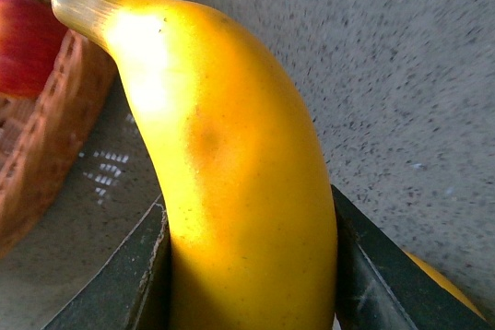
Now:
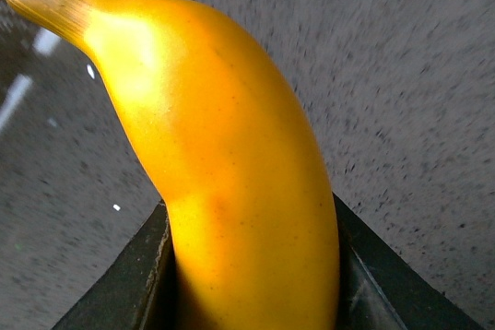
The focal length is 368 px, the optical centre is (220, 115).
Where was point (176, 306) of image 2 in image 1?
on the gripper
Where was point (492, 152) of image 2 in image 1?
out of view
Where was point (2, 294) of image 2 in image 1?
out of view
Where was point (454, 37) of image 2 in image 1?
out of view
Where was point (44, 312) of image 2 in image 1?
out of view
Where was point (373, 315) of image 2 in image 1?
on the gripper
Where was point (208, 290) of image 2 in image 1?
moved
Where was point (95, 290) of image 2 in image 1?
on the gripper
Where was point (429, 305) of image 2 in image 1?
on the gripper
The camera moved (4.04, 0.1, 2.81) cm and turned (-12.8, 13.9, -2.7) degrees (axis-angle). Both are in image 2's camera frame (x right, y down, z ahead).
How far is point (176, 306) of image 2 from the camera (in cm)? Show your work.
In image 1: it moves with the camera, so can't triangulate
Depth by eye ≈ 7.6 cm
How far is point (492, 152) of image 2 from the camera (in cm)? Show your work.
In image 1: out of view, so can't triangulate
Depth by eye ≈ 17.7 cm
